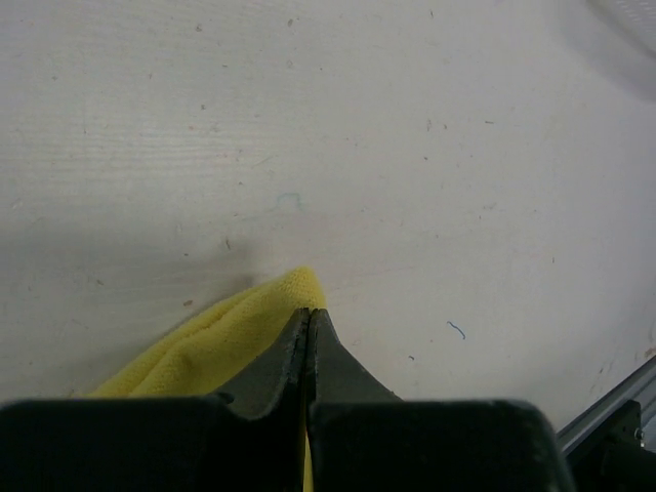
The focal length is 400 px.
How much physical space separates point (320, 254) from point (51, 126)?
0.120 meters

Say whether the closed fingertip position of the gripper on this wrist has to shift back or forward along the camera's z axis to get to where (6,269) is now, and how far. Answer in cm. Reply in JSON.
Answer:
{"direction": "back", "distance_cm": 1.9}

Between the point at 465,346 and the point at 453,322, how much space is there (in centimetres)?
2.4

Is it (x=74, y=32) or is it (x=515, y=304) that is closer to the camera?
(x=74, y=32)

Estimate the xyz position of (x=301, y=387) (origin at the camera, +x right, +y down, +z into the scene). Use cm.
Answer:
(-0.7, 3.0, 8.5)

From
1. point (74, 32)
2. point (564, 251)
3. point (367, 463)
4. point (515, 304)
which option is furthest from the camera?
point (564, 251)

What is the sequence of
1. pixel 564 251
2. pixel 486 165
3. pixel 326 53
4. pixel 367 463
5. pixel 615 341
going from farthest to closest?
pixel 615 341
pixel 564 251
pixel 486 165
pixel 326 53
pixel 367 463

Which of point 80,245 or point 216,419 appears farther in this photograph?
point 80,245

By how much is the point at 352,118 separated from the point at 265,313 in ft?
0.366

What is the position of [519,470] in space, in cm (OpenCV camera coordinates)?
(1.4, 1.7, 3.0)

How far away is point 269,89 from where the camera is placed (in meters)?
0.179

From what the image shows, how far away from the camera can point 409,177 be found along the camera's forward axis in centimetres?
23.4

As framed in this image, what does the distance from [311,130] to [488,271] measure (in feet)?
0.556

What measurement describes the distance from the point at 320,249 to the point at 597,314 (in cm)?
34.6

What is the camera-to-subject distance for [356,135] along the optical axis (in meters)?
0.209

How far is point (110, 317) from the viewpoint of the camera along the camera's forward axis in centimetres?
14.7

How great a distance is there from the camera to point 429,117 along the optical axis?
24.1 cm

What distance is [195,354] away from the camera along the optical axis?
0.497 feet

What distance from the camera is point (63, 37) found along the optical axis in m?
0.134

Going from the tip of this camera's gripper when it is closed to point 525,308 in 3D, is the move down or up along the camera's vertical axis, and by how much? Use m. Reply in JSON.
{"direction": "down", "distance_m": 0.023}

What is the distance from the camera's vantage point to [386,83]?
219 mm

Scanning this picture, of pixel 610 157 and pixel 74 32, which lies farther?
pixel 610 157

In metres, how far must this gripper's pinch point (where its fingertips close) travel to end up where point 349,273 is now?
0.066

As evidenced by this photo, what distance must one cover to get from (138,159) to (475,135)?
0.210 meters

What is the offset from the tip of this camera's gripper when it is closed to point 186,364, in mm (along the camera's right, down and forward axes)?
(-48, 19, 2)

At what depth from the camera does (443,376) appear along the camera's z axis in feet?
0.865

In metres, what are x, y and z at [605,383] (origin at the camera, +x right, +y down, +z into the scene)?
(0.292, 0.145, 0.426)
